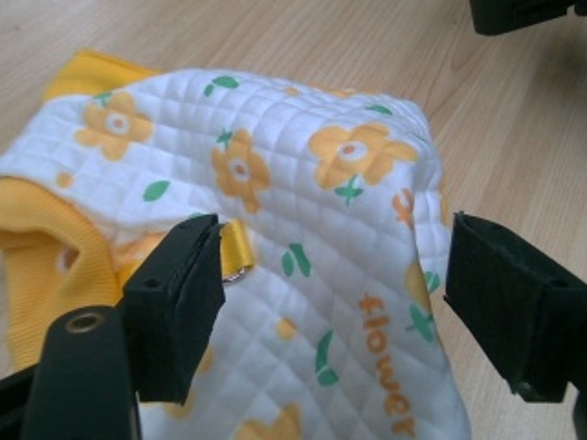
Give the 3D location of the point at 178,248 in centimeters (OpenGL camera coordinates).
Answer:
(-2.4, -0.6, -8.2)

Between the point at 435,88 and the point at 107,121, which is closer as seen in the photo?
the point at 107,121

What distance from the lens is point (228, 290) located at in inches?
5.12

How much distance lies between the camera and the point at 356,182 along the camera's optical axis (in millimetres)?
111

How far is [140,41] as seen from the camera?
0.221 m

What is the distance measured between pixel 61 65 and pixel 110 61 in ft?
0.126

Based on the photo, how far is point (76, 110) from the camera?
165 mm

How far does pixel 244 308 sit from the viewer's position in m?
0.128

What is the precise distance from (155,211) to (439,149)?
0.504 ft

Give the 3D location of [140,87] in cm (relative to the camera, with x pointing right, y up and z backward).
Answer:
(-6.3, 5.5, -16.4)

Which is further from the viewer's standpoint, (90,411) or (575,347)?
(575,347)

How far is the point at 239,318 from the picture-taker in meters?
0.127

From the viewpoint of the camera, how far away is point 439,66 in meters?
0.245

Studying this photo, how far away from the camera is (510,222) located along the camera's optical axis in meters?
0.207

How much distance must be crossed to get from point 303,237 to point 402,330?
4.3 cm

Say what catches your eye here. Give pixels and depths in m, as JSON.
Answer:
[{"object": "metal snap", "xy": [237, 274], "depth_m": 0.132}, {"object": "yellow cuff", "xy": [4, 228], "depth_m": 0.137}]

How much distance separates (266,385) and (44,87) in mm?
184

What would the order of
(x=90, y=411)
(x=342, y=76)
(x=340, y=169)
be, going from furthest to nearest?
1. (x=342, y=76)
2. (x=340, y=169)
3. (x=90, y=411)
